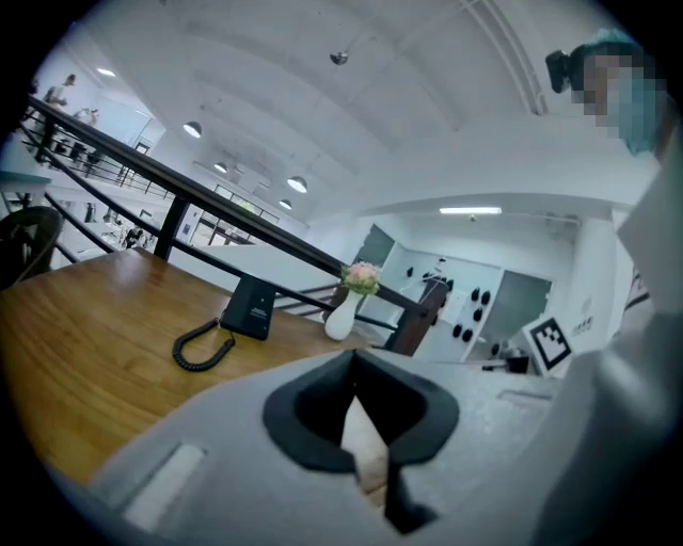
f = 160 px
- distance from camera to the telephone at [249, 308]? Measure in feet.
- 1.3 feet
- How far into the scene is the point at [402, 197], counting from the camera? Measure in feet.
- 7.5 feet
- What's the as-the-crow-flies distance from the point at [282, 262] to the telephone at [249, 308]? Measure in feet.
- 6.6 feet
- what is distance of the point at [331, 299] to the camera
Measure in feet.
- 9.2 feet
- How far is it from the point at [331, 299] over to the point at [388, 276]? Measure in feet.
- 8.1 feet
- Give the depth of the point at [338, 292] relative to the camera. Measure in feet.
- 9.1 feet
- I wonder if the point at [204, 190] is further away from the camera than the point at [388, 276].
- No
- By what amount is the point at [282, 262] deeper than the point at [222, 289]? Measure in feet.
- 5.7 feet
